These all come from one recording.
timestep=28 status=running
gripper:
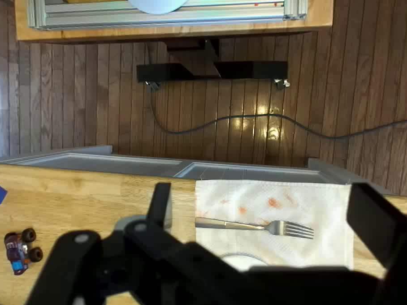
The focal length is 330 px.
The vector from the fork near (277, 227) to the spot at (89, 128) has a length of 1.22 m.
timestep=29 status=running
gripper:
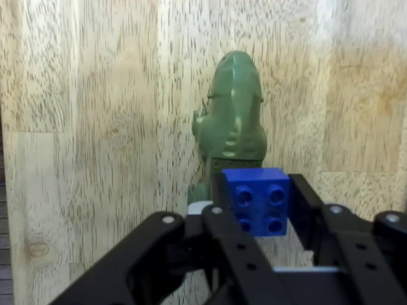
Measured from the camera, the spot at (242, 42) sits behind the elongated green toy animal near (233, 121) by 0.05 m.
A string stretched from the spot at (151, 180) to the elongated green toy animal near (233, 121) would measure 0.09 m.
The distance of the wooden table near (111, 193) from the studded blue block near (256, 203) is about 0.13 m.
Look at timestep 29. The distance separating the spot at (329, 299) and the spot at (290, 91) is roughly 0.19 m.
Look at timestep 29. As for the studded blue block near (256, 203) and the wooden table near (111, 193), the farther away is the wooden table.
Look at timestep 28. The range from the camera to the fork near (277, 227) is 0.60 m.
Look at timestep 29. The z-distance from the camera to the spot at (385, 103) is 0.26 m.
